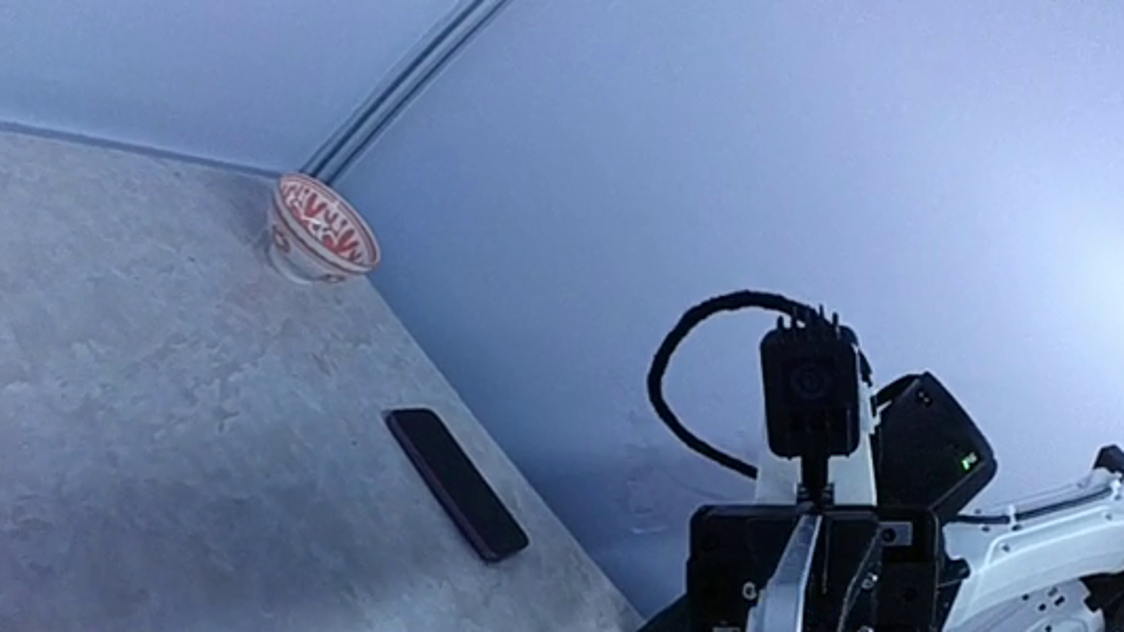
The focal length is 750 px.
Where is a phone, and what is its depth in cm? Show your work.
Pixel: (478, 512)
Edges: (401, 408), (509, 554)
Size in pixels = sqrt((509 - 401)^2 + (554 - 408)^2) = 182 px
True size ≈ 14.7 cm
Distance = focal length * true size / size in pixels = 750 * 14.7 / 182 = 60.6 cm
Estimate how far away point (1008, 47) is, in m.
0.619
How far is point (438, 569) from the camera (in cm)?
50.0
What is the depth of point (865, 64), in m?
0.666
